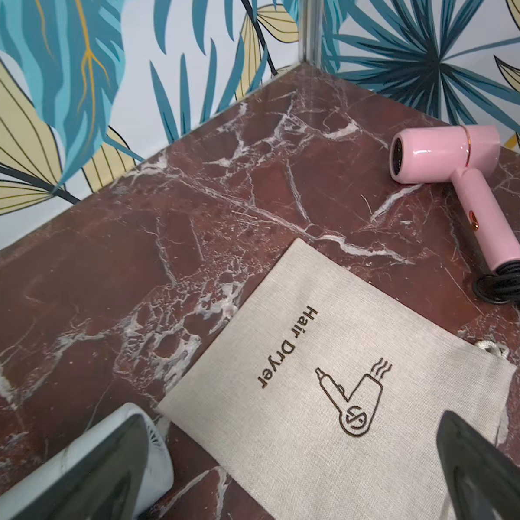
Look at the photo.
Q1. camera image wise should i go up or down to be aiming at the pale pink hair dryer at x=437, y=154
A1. Up

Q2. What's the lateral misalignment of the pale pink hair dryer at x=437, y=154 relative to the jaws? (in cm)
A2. Right by 18.3 centimetres

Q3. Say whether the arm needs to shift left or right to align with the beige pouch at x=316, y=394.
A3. Right

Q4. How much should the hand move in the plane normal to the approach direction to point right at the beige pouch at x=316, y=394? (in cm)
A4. Right by 2.3 centimetres / down by 13.9 centimetres

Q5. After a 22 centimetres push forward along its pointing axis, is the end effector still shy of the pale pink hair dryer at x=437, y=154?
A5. Yes

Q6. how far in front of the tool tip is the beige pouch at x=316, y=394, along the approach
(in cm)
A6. 12.6 centimetres

